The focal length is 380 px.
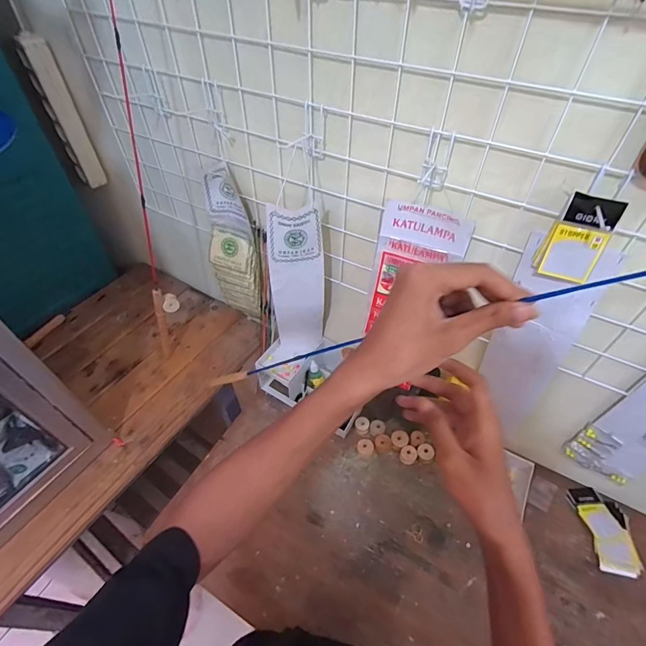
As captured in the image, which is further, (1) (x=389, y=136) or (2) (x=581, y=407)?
(2) (x=581, y=407)

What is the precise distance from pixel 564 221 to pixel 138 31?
25.71 inches

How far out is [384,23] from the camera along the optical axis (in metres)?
0.405

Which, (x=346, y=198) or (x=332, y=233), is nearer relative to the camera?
(x=346, y=198)

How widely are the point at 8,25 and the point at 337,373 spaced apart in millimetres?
874

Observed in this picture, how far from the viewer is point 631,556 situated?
0.631m

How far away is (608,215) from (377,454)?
0.563 meters

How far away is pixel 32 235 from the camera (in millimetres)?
831

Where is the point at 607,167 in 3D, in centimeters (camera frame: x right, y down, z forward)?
(28.9, -15.8, 38.4)

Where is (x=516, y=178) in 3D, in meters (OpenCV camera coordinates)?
(0.223, -0.167, 0.437)

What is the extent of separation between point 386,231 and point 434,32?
227 millimetres

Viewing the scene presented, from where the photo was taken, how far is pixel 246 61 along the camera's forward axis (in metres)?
0.515

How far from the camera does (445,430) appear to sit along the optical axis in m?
0.337

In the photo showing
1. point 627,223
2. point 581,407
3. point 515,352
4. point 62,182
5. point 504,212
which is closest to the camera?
point 627,223

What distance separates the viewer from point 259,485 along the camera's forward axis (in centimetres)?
31.2

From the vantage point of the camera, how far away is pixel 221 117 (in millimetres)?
588

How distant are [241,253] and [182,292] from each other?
29.8 centimetres

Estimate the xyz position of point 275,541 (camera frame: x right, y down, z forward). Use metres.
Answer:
(-0.083, 0.383, 0.665)

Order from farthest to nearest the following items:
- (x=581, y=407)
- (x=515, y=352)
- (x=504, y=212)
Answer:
1. (x=581, y=407)
2. (x=515, y=352)
3. (x=504, y=212)

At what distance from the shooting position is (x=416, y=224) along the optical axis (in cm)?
52.0

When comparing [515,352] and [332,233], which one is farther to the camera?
[332,233]

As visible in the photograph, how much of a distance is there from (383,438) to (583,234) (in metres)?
0.521

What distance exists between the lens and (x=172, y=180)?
29.87 inches
